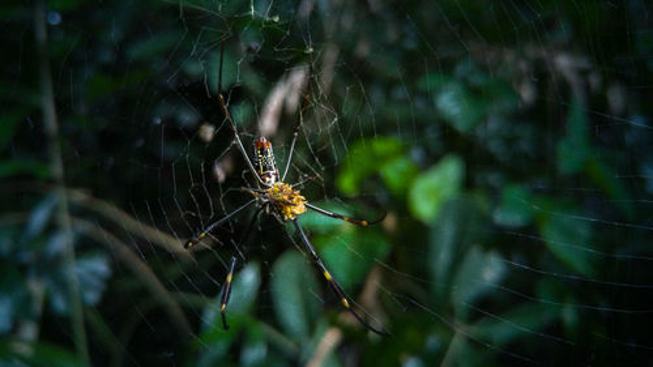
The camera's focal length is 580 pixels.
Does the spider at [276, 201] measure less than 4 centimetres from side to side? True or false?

False.

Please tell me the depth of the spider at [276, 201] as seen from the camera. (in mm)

Approximately 194 millimetres.

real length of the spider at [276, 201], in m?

Around 0.108 metres, longest side.

